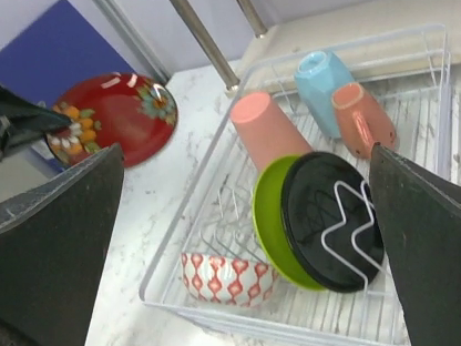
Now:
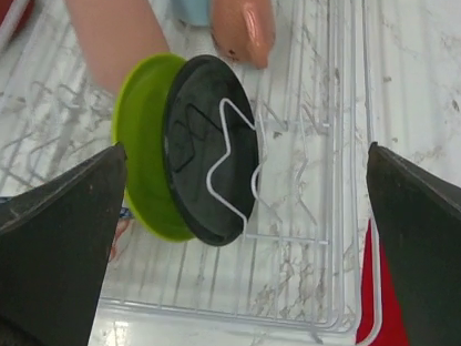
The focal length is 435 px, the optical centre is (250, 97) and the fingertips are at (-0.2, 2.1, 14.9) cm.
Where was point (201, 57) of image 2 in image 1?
[315, 153]
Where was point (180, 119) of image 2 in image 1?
[312, 200]
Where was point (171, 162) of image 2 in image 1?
[292, 226]
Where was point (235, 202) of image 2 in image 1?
[353, 261]
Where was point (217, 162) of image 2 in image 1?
[331, 227]
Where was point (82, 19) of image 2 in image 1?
[247, 141]
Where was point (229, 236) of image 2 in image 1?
[350, 287]
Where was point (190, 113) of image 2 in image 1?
[320, 197]
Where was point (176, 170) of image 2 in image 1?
[305, 236]
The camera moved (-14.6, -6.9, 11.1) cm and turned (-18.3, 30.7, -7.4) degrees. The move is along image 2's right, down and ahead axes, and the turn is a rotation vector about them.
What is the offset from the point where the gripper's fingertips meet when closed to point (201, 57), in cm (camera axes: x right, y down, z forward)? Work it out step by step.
Match in image 1: (315, 153)
Lens distortion: small
Without the rotation = (315, 153) rotated by (18.3, -30.7, 7.4) degrees = (72, 1)
Disparity in x = 72 - 201 = -129 px
Pixels from centre = 72 - 250 = -178 px
Depth = (focal length * move right - pixels from centre * move ahead) / disparity = (435 * (-14.6) - (-178) * 11.1) / (-129) = (-6351 - (-1975.8)) / (-129) = -4375.2 / (-129) = 33.9 cm
Right of the camera = (x - centre x) * depth / focal length = (201 - 250) * 33.9 / 435 = -3.8 cm
Down from the camera = (y - centre y) * depth / focal length = (57 - 97) * 33.9 / 435 = -3.1 cm
From the fingertips = (right, down, depth) - fingertips = (-3.8, -3.1, 33.9) - (-0.2, 2.1, 14.9) = (-3.6, -5.2, 19.0) cm
Between the fingers? no
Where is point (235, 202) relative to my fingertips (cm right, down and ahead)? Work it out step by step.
Match in image 1: (353, 261)
Lens distortion: small
Without the rotation = (353, 261) rotated by (18.3, -30.7, 7.4) degrees = (101, 111)
Disparity in x = 101 - 235 = -134 px
Pixels from centre = 101 - 250 = -149 px
Depth = (focal length * move right - pixels from centre * move ahead) / disparity = (435 * (-14.6) - (-149) * 11.1) / (-134) = (-6351 - (-1653.9)) / (-134) = -4697.1 / (-134) = 35.1 cm
Right of the camera = (x - centre x) * depth / focal length = (235 - 250) * 35.1 / 435 = -1.2 cm
Down from the camera = (y - centre y) * depth / focal length = (202 - 97) * 35.1 / 435 = 8.5 cm
From the fingertips = (right, down, depth) - fingertips = (-1.2, 8.5, 35.1) - (-0.2, 2.1, 14.9) = (-1.0, 6.4, 20.2) cm
Between the fingers? no
